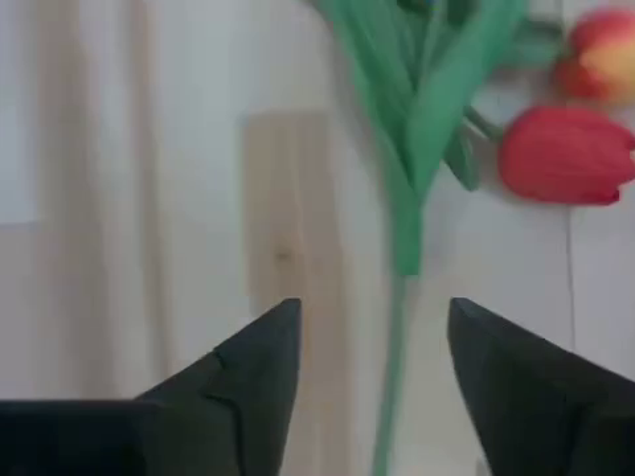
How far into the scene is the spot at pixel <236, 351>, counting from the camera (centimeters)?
around 7.5cm
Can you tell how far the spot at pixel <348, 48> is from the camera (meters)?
around 0.159m
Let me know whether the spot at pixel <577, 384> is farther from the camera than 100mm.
no
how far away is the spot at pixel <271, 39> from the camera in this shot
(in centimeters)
around 17.3cm
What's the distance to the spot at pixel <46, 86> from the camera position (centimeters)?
around 17.9cm
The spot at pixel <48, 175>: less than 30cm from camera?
yes
